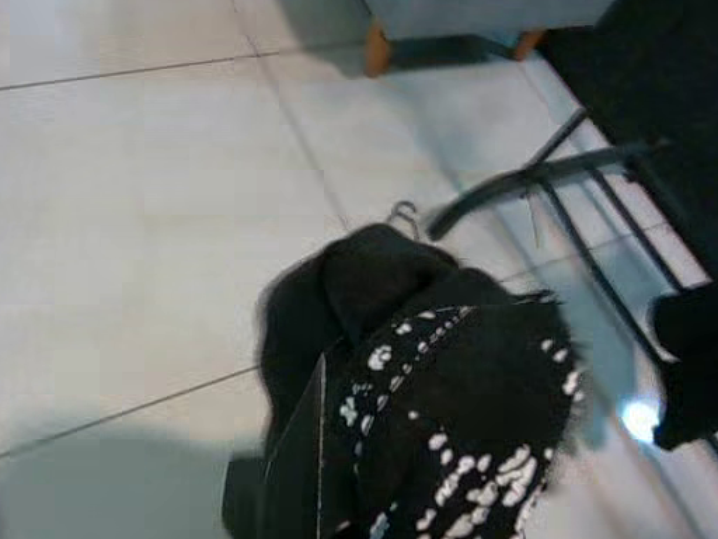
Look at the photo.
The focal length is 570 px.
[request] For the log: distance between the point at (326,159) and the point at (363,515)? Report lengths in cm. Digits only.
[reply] 94.3
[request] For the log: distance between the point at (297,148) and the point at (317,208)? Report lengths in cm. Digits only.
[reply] 12.3
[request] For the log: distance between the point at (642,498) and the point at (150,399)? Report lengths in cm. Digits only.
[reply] 75.5
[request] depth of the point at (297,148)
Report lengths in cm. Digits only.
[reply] 98.4
